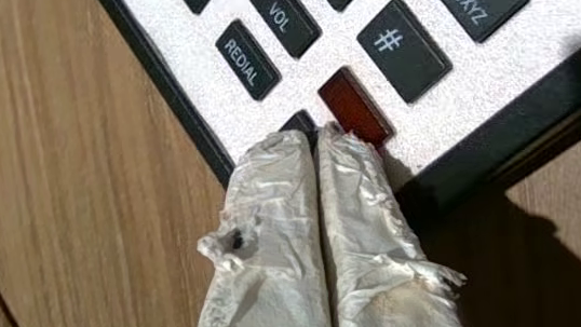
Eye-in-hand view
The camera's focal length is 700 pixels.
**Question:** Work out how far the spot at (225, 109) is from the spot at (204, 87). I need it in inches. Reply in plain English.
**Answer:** I'd say 0.3 inches.

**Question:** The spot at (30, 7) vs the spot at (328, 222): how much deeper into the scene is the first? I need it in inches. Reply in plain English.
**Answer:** Depth difference is 4.7 inches.

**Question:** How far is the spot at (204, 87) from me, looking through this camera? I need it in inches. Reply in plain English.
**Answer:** 5.8 inches.

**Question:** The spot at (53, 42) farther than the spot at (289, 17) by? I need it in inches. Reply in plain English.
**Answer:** About 3.5 inches.

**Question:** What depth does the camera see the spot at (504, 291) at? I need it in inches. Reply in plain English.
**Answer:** The depth is 6.0 inches.

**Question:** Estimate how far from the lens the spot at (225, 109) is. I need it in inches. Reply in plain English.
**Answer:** I'd say 5.7 inches.

